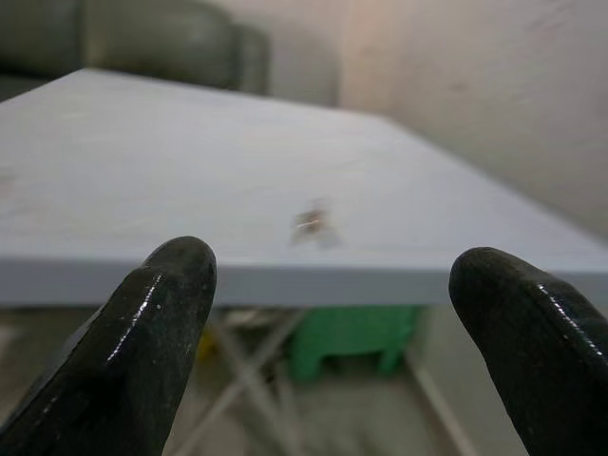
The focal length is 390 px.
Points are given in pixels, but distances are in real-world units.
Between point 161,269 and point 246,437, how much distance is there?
3.200 feet

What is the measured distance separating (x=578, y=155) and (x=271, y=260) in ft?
2.64

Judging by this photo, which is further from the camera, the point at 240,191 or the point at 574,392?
the point at 240,191

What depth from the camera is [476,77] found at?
0.97 metres

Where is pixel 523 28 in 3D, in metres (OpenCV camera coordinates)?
(0.492, -0.456, 0.868)

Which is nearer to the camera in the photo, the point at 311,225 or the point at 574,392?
the point at 574,392

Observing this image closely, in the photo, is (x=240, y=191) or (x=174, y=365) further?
(x=240, y=191)

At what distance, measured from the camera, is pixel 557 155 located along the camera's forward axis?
0.82m

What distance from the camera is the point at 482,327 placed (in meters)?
0.09

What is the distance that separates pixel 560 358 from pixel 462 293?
0.04m

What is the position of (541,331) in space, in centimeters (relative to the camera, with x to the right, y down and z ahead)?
(4.2, 1.8, 6.9)

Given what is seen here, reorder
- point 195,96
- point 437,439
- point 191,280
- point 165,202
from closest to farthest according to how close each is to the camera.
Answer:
point 191,280, point 165,202, point 195,96, point 437,439

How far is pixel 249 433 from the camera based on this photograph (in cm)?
92.5

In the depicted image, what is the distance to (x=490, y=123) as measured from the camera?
0.92 metres

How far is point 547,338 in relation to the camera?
6.7 centimetres

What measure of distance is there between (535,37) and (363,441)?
40.71 inches

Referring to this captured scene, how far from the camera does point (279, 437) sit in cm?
71.5

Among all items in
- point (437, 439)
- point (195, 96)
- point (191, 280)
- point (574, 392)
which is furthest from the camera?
point (437, 439)

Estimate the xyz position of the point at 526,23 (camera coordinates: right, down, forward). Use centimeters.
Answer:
(49.7, -46.8, 86.5)

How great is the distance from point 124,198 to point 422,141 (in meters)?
0.67

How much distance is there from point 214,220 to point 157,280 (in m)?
0.28

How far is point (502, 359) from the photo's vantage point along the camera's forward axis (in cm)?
8.0

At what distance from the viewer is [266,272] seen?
0.30 metres
